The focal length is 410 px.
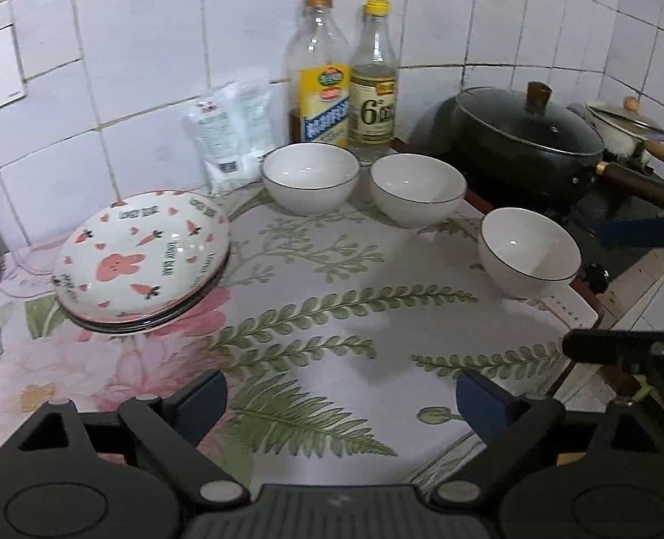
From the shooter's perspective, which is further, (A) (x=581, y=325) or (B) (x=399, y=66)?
(B) (x=399, y=66)

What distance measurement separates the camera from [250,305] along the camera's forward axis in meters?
0.40

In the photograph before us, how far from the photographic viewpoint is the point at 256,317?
15.25 inches

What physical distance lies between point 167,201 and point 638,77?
118.7cm

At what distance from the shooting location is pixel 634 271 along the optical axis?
65.3 cm

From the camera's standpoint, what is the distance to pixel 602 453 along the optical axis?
0.06m

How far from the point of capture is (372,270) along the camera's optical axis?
43.8cm

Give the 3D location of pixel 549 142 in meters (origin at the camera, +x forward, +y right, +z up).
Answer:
(0.481, 0.298, 0.177)

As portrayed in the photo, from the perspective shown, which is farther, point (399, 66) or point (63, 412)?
point (399, 66)

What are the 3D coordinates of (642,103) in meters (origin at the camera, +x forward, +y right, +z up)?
(0.811, 0.860, 0.473)

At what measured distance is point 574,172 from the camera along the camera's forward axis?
48.2 centimetres

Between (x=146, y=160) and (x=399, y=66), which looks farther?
(x=399, y=66)

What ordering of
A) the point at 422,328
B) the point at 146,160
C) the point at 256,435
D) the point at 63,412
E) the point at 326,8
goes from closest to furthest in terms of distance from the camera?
the point at 63,412 < the point at 256,435 < the point at 422,328 < the point at 326,8 < the point at 146,160

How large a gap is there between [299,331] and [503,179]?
36.8 cm

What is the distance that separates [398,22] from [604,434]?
24.91 inches

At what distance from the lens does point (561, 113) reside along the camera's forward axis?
0.54 metres

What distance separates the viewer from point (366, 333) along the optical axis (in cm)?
37.7

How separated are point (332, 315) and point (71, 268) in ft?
0.94

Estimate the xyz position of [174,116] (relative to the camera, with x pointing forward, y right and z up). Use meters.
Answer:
(0.476, -0.207, 0.202)

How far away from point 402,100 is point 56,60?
536 mm

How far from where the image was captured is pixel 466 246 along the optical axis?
0.47 meters

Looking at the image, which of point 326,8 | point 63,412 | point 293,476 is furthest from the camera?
point 326,8

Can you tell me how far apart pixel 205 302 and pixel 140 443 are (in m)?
0.34
